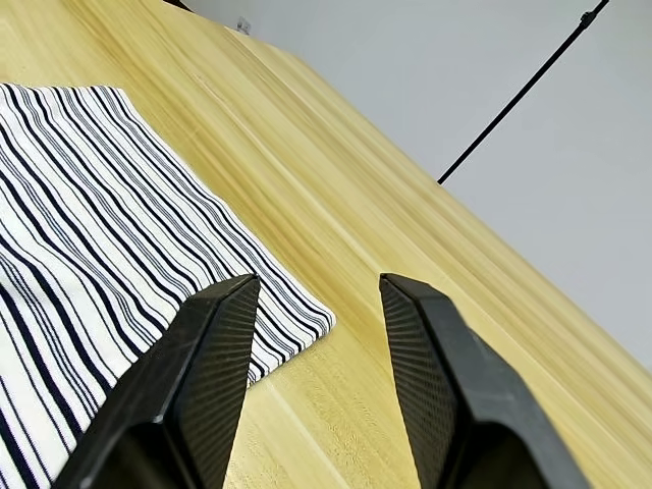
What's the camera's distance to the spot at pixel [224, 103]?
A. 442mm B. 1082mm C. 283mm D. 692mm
A
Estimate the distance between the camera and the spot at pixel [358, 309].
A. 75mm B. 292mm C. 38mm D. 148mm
B
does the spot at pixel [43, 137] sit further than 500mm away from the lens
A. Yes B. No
B
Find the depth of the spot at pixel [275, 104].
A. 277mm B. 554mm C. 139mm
B
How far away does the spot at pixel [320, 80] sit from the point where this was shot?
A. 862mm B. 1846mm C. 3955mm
A
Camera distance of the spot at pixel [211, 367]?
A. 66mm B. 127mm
A
